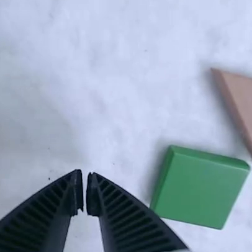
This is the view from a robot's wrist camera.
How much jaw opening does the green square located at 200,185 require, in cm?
Something like 3.6 centimetres.
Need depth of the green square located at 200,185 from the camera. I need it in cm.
The green square located at 200,185 sits about 12.7 centimetres away.
